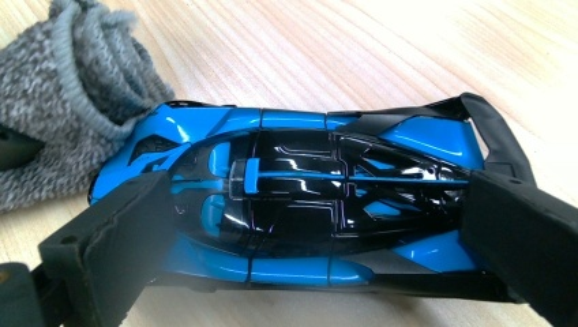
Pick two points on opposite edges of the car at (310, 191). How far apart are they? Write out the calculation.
Real size: about 5.9 cm
Edges: (307, 288), (314, 111)
Apparent size = sqrt((314 - 307)^2 + (288 - 111)^2) = 177 px
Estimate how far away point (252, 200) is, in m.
0.083
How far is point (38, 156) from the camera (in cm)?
10.5
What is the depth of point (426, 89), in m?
0.148
